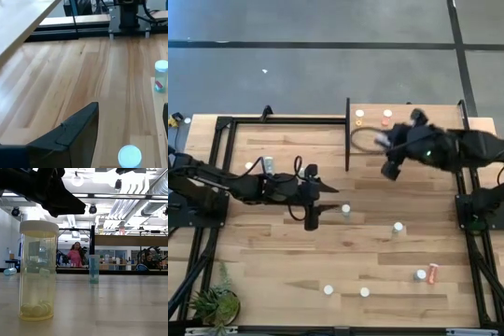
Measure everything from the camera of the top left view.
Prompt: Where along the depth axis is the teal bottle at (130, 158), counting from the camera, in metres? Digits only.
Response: 0.189

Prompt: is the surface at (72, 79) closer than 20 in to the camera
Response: Yes

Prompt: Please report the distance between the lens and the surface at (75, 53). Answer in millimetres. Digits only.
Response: 504

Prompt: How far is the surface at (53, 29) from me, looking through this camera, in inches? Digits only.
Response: 24.5

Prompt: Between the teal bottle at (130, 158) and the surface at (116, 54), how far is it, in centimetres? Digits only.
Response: 31.7

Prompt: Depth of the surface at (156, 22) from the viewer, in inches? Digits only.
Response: 19.3

